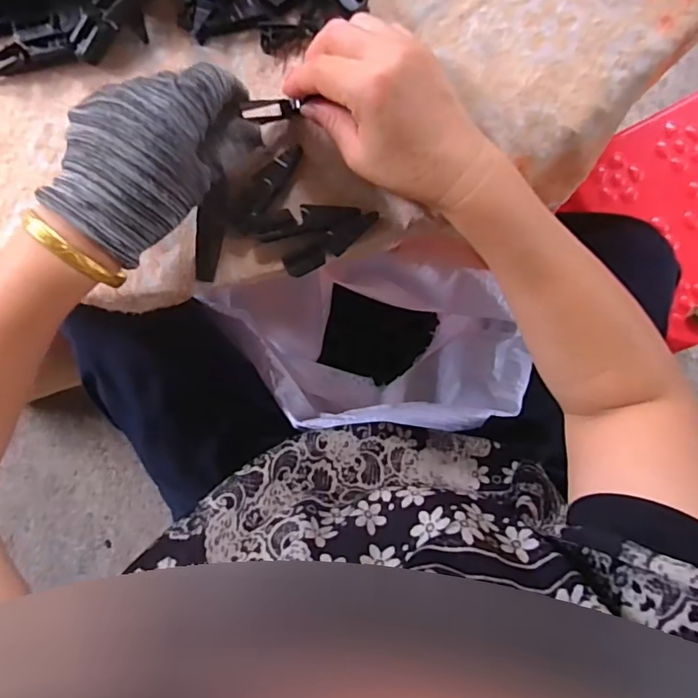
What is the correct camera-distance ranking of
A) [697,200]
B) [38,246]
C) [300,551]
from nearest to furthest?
1. [38,246]
2. [300,551]
3. [697,200]

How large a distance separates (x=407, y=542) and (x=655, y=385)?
187 millimetres

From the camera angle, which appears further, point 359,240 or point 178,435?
point 178,435

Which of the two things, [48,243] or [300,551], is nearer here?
[48,243]

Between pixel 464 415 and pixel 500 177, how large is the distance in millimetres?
262

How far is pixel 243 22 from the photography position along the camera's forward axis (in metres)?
0.320

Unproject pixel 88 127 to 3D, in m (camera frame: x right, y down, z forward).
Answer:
(-0.130, -0.111, 0.258)

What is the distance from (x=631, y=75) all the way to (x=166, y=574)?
39.8cm

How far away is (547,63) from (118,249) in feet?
0.916

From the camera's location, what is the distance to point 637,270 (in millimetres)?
502

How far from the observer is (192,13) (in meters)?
0.321

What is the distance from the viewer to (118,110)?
10.03 inches

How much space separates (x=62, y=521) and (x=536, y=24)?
1204mm

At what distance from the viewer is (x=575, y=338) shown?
1.076 ft

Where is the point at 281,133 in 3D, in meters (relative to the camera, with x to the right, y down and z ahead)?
(-0.044, -0.140, 0.335)

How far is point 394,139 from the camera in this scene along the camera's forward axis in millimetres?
281

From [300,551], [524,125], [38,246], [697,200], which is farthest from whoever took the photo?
[697,200]

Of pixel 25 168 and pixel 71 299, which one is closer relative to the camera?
pixel 71 299

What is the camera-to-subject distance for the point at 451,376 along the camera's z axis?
0.603m

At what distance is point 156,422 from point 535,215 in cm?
35.2

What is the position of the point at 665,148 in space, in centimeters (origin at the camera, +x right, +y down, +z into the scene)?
(37.1, -23.5, 60.7)

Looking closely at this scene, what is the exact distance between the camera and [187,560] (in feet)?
0.914

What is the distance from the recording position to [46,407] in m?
1.074
